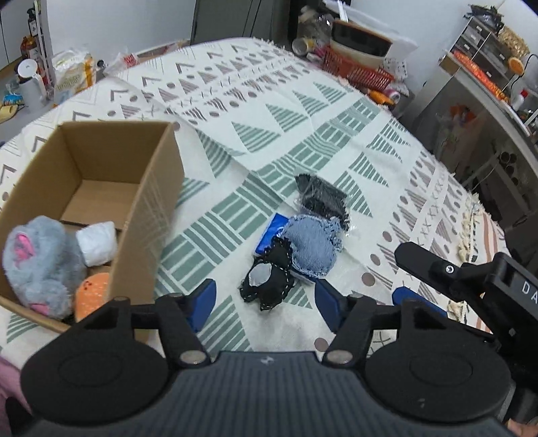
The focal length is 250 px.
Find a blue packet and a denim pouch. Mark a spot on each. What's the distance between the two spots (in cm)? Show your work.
Blue packet: pixel (272, 232), depth ≈ 25.1 cm
Denim pouch: pixel (312, 245), depth ≈ 23.2 cm
Offset across the image ≈ 3.9 cm
Depth offset = 25.1 − 23.2 = 1.9 cm
Distance = √(offset across the image² + depth offset²) = √(3.9² + 1.9²) = 4.3 cm
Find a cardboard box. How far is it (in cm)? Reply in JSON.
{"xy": [158, 188], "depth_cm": 19.4}
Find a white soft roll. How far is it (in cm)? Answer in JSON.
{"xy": [98, 242], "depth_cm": 19.8}
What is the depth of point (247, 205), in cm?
28.6
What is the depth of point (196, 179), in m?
0.297
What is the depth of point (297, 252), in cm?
23.2
